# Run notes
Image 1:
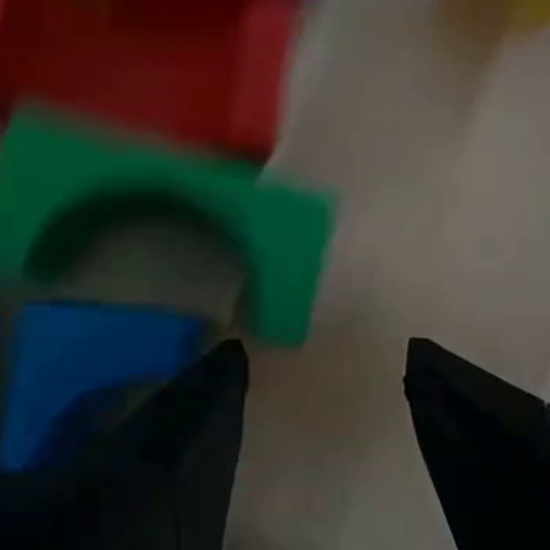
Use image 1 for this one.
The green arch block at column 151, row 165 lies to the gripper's left.
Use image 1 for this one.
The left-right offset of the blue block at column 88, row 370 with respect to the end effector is 0.046 m to the left.
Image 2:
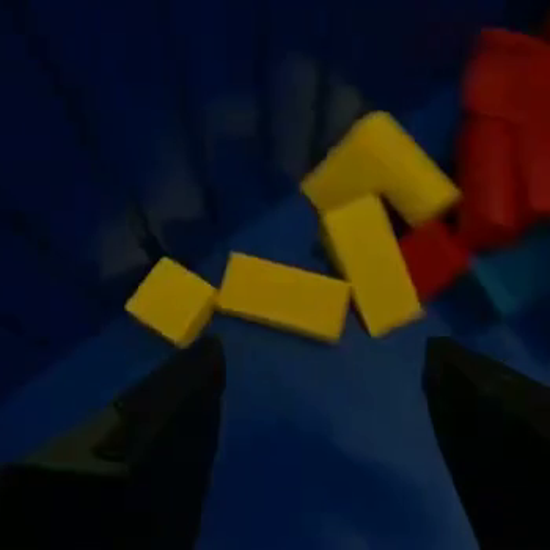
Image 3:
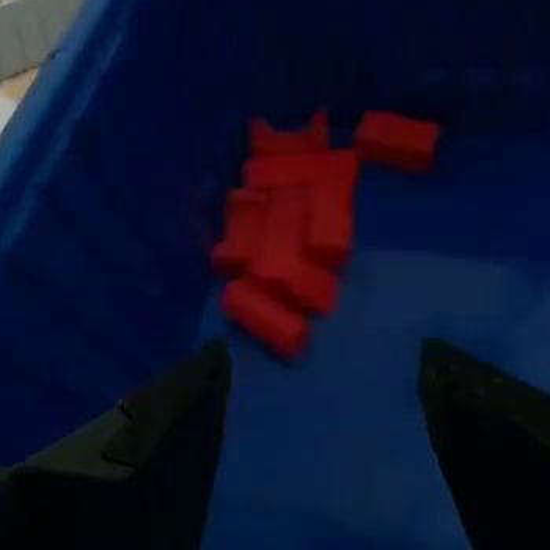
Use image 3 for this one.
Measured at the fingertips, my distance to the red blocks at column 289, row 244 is 0.258 m.
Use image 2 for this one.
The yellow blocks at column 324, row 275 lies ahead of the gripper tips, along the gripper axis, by 0.155 m.
